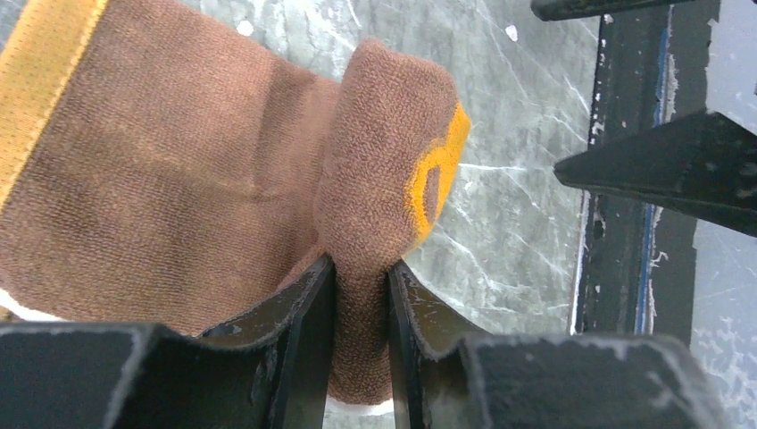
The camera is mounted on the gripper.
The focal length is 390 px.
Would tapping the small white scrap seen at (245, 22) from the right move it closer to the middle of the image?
No.

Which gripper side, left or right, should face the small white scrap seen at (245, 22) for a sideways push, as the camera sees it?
Left.

